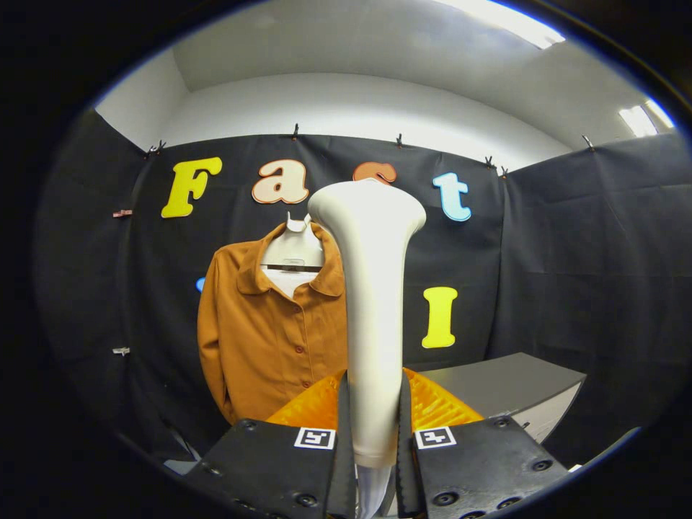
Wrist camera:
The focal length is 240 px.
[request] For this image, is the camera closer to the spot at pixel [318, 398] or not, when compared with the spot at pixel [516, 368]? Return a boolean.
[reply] true
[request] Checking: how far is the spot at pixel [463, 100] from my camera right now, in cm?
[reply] 134.6 centimetres
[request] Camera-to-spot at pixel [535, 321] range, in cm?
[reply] 77.8 centimetres
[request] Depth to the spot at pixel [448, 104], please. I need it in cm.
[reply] 128.4 centimetres
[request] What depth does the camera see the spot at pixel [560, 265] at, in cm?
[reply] 71.1 centimetres
